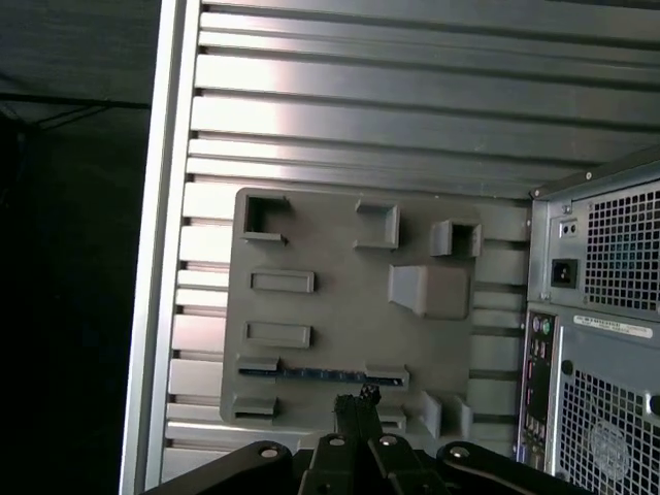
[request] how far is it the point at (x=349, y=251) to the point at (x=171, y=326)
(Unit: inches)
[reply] They're about 7 inches apart.
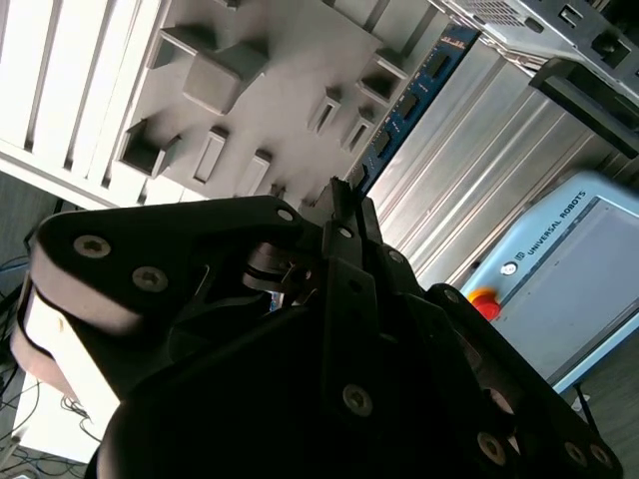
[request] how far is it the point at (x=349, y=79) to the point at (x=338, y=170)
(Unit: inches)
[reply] They're about 3 inches apart.
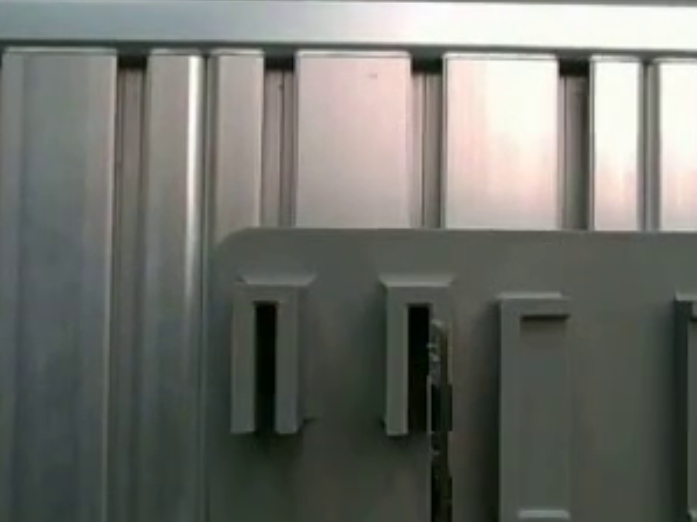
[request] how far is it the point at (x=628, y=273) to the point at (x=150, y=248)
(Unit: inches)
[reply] They're about 5 inches apart.
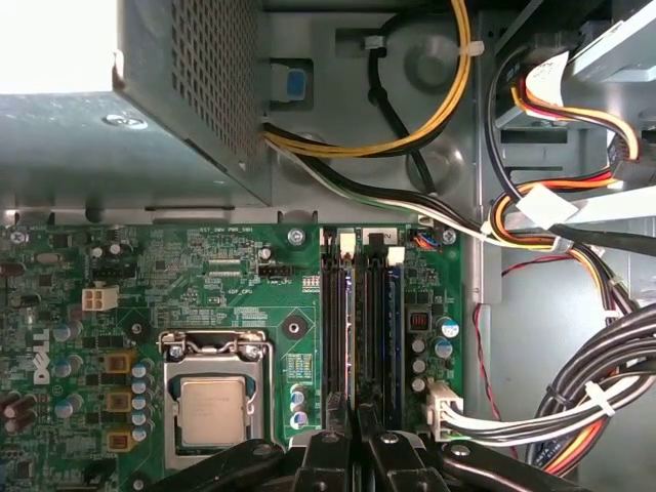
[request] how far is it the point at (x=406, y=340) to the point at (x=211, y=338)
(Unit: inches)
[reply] They're about 4 inches apart.
